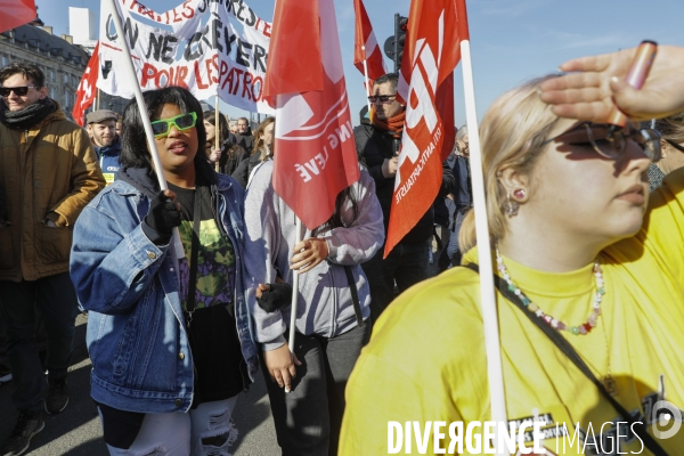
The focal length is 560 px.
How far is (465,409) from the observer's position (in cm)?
119

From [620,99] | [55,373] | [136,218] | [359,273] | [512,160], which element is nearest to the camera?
[620,99]

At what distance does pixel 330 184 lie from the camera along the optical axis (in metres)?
2.48

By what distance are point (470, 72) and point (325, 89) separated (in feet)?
3.65

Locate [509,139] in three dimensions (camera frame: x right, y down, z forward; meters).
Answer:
(0.42, -0.22, 1.41)

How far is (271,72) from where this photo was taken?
2.43 meters

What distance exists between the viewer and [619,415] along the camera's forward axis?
4.15 ft

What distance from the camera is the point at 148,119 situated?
2230mm

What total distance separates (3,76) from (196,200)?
2.09 m

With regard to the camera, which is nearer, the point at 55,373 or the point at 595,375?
the point at 595,375

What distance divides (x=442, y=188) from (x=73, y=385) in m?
3.37

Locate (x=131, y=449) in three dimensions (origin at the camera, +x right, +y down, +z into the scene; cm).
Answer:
(-81, 86, 218)

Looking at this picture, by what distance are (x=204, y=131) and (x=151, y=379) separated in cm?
115

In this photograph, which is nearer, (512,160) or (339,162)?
(512,160)

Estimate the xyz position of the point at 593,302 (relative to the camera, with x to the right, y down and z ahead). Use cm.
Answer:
(64, 19, 143)

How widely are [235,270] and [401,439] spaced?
142 cm

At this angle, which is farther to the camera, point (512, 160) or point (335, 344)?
point (335, 344)

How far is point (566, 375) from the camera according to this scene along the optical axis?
4.09 ft

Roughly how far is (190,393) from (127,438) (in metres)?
0.28

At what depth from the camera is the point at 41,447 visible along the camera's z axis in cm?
338

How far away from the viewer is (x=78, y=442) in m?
3.43

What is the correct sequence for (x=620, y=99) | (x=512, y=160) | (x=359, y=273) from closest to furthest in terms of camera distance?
(x=620, y=99) < (x=512, y=160) < (x=359, y=273)

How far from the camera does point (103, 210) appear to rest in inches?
85.4
